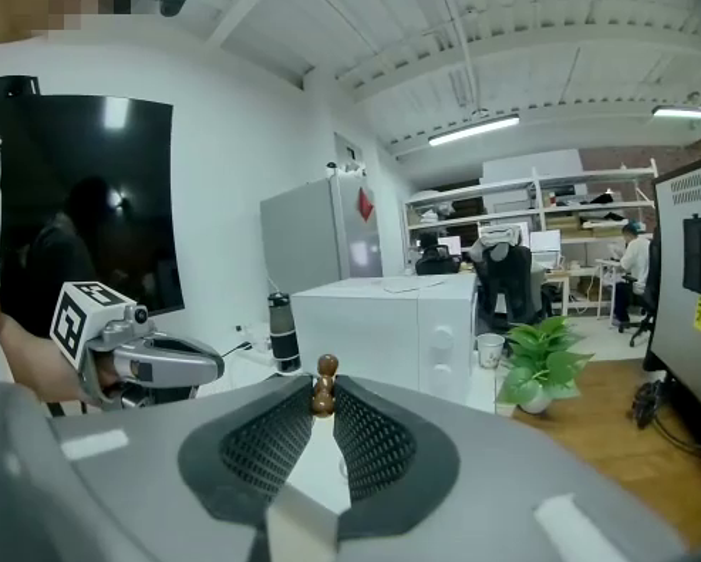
How far into the scene is the point at x=434, y=154, counting from the camera?
134.5 inches from the camera.
How far into the scene is the point at x=367, y=177, counting from the camera?
81.7 inches from the camera.
How far into the scene is the cup at x=488, y=349, counting from the camera?
20.3 inches from the camera.
How far into the scene is the point at x=437, y=335, counting from the camera?
14.8 inches from the camera.
